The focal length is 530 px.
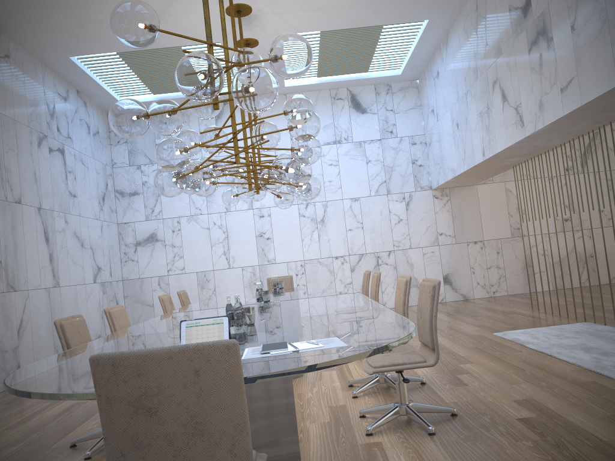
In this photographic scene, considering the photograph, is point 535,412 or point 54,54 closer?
point 535,412

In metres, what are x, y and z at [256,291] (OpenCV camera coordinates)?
(-0.55, 0.66, 5.78)

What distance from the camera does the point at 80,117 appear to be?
10.3 meters

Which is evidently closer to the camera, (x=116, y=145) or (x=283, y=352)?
(x=283, y=352)

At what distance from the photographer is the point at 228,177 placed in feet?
20.1

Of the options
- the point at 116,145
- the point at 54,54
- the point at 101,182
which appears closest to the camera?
the point at 54,54

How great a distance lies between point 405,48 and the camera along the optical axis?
1027cm

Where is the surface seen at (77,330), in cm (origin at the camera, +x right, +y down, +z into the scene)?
(-180, 78, 417)

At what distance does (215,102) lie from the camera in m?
3.65

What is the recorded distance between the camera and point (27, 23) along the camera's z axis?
24.7ft

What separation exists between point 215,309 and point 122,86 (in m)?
6.96

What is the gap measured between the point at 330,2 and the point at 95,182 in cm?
592

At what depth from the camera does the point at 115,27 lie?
3.07 meters

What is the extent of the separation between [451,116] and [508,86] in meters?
2.63

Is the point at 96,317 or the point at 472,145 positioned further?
the point at 96,317

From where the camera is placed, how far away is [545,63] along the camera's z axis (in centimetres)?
613

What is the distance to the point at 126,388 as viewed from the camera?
1761 millimetres

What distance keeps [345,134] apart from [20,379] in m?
10.1

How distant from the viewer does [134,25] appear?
3048mm

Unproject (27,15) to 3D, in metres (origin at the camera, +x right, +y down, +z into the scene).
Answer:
(-3.85, -2.95, 7.33)

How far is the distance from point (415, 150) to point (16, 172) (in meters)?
7.88

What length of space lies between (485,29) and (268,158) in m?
5.51

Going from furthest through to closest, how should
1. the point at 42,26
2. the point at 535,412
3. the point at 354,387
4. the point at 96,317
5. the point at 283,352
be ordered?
1. the point at 96,317
2. the point at 42,26
3. the point at 354,387
4. the point at 535,412
5. the point at 283,352
